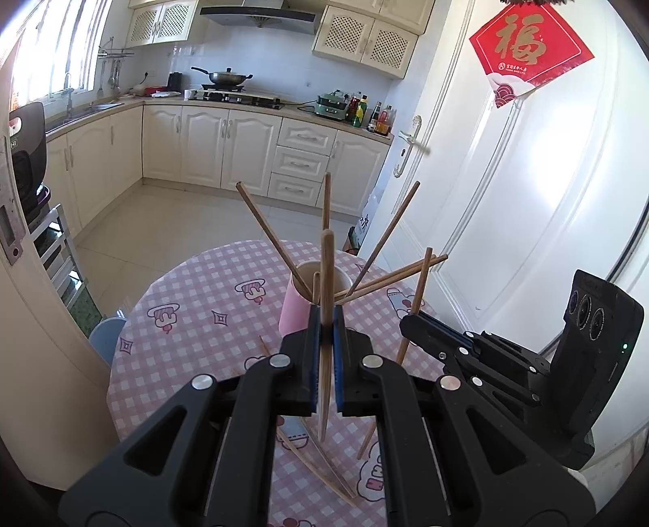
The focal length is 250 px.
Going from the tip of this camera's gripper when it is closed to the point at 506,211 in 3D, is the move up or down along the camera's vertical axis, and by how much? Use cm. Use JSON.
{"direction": "up", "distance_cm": 11.8}

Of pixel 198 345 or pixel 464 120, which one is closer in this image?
pixel 198 345

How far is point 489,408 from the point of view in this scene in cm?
5.0

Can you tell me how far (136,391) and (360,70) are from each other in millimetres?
2396

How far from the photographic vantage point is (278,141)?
1679mm

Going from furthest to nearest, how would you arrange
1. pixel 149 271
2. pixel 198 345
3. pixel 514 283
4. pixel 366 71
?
pixel 366 71 → pixel 149 271 → pixel 514 283 → pixel 198 345

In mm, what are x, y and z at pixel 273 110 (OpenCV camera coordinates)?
(-374, -980, 1543)

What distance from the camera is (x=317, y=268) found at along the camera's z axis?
326 mm

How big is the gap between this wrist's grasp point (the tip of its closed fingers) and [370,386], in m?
0.063

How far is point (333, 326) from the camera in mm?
104

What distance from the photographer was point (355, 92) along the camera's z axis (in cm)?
189.9

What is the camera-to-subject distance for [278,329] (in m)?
0.350

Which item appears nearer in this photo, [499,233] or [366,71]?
[499,233]

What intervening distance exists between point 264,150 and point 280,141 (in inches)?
5.39

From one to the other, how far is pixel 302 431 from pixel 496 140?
670 millimetres

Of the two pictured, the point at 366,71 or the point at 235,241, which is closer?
the point at 235,241

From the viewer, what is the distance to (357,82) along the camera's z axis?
6.024ft

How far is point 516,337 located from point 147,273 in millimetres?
1561

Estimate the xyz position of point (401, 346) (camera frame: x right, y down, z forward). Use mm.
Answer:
(56, 72, 171)

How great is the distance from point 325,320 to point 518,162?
553 mm

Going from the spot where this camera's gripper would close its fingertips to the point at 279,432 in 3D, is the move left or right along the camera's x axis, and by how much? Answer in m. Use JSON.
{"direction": "left", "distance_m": 0.054}

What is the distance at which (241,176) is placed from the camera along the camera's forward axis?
6.008ft

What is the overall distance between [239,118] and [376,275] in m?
1.608

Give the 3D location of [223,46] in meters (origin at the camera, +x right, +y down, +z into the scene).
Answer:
(-0.922, -1.813, 1.532)

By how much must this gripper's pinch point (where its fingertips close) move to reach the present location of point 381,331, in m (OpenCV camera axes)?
(0.090, 0.102, 0.265)

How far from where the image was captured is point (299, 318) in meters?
0.291

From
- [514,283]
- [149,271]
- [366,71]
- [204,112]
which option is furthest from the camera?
[366,71]
